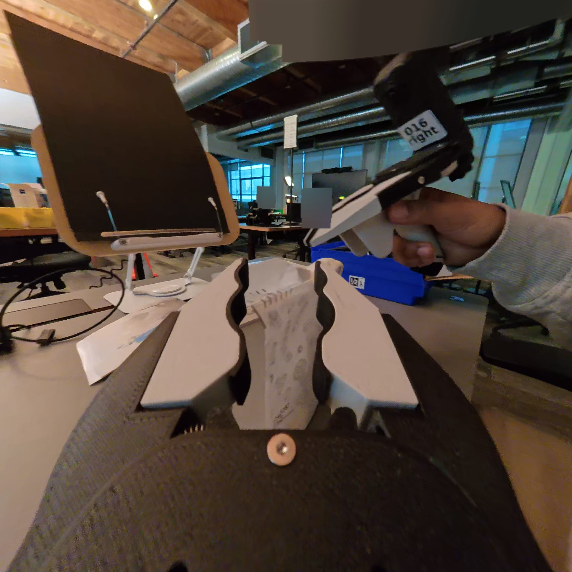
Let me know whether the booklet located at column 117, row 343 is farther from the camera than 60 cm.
No.
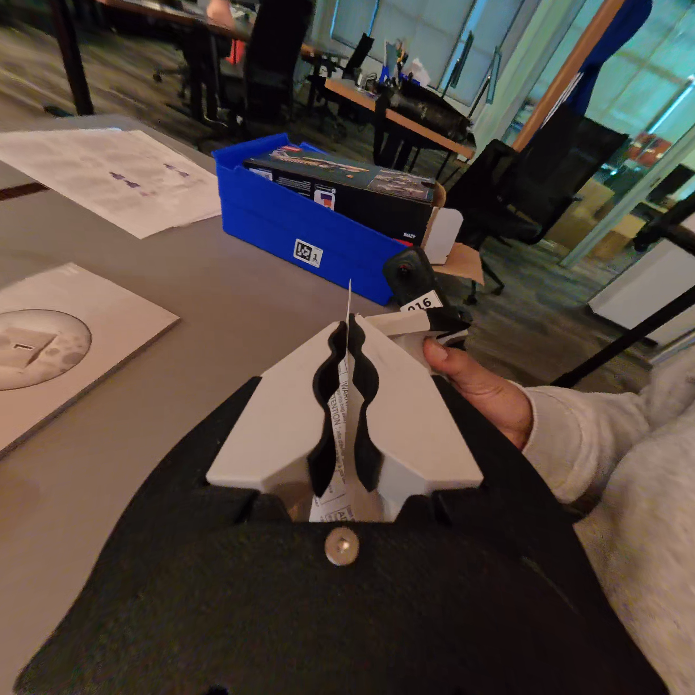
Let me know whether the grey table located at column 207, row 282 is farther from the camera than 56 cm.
No.
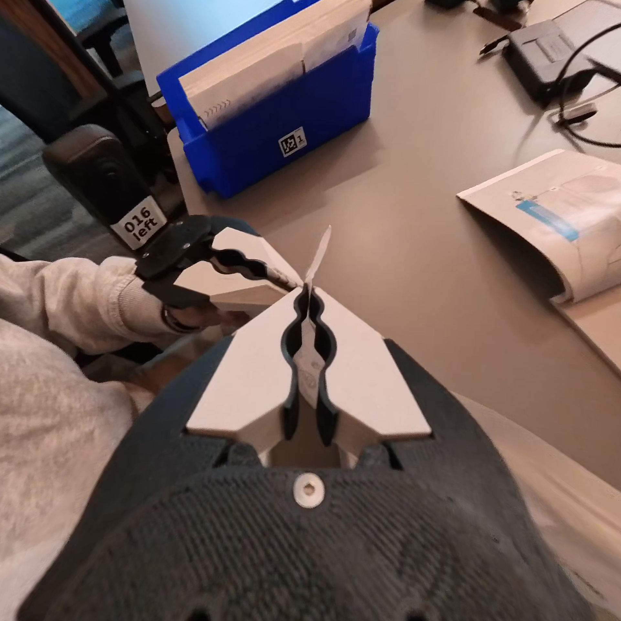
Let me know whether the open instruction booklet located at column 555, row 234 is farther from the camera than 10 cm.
Yes.
